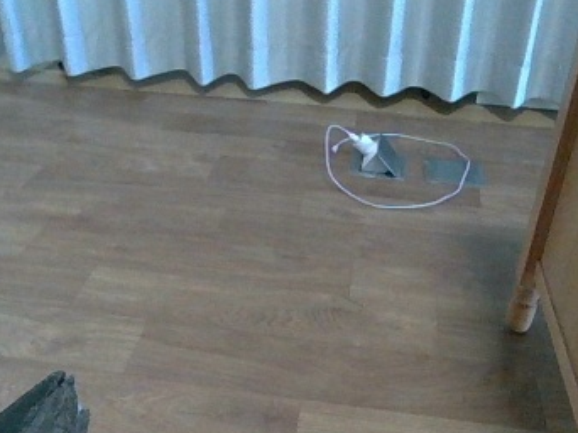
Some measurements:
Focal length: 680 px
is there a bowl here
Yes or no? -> no
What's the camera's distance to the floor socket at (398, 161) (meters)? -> 1.52 meters
